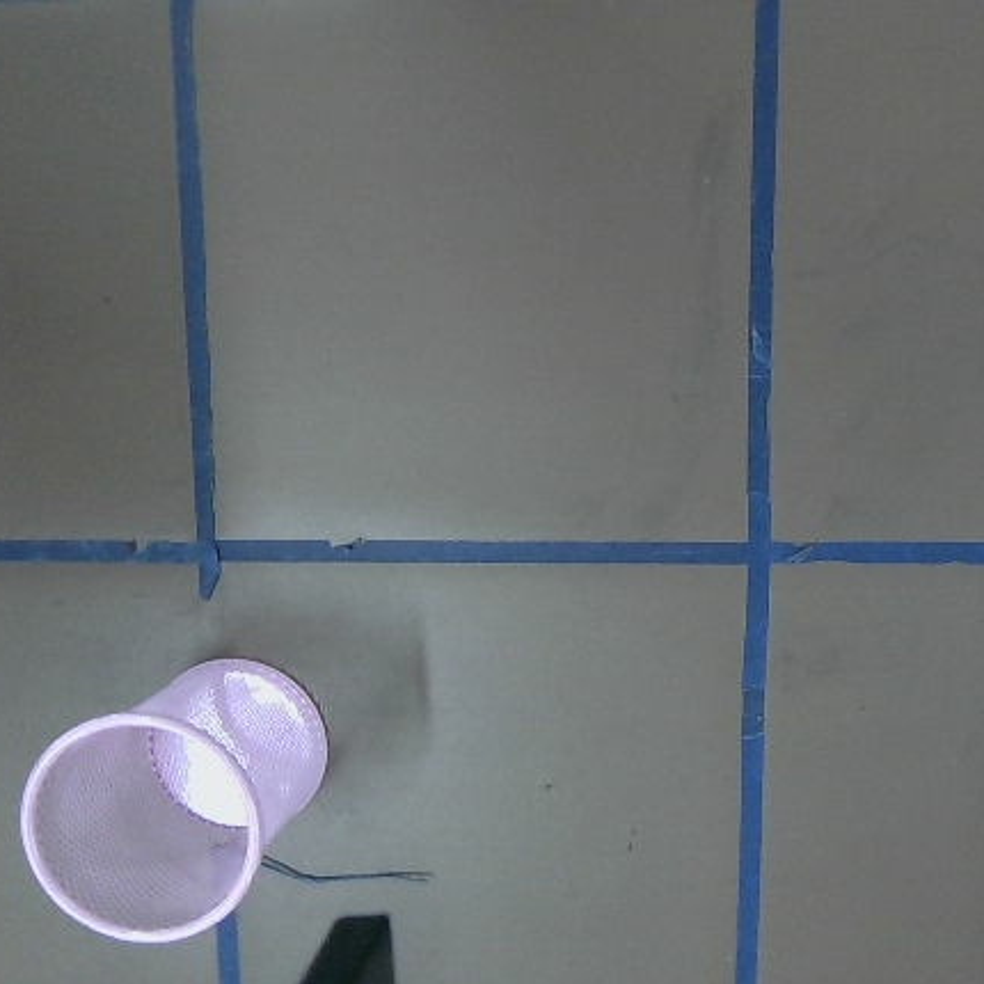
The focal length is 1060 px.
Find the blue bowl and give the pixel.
no blue bowl in this image
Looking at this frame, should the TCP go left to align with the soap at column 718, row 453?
soap not found
